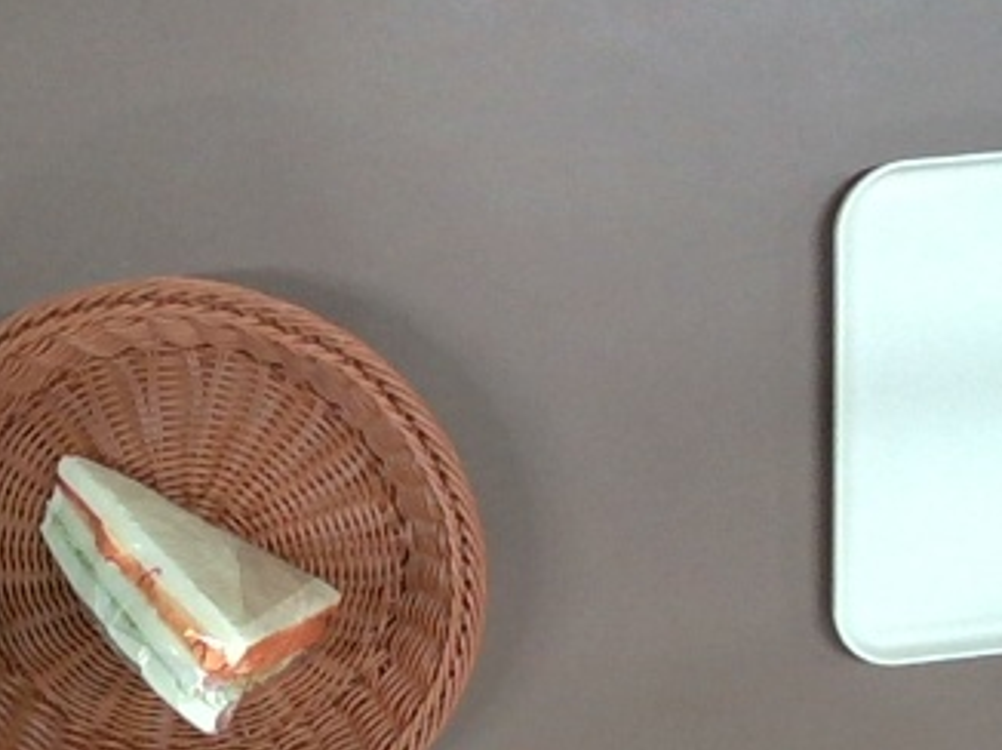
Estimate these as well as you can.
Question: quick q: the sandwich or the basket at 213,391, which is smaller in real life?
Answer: The sandwich.

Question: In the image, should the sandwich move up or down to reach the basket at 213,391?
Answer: Up.

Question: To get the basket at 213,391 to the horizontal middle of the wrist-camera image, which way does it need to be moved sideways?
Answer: Right.

